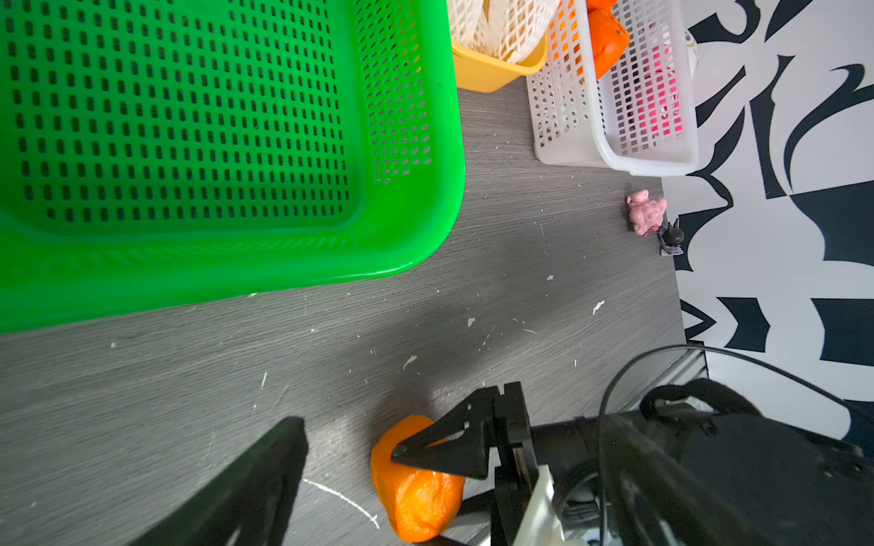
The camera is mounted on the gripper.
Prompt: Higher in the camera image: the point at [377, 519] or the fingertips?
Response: the fingertips

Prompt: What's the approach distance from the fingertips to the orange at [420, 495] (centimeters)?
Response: 5.3 centimeters

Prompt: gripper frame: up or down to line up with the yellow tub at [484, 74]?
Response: up

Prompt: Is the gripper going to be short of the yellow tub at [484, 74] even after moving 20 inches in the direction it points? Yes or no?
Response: no

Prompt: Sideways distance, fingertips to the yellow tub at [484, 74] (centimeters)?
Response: right 3.8 centimeters

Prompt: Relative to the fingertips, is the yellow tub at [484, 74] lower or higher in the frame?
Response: higher

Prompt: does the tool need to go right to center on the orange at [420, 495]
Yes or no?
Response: no

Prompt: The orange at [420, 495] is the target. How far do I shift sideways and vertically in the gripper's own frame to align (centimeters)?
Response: left 1.6 centimeters / down 13.3 centimeters

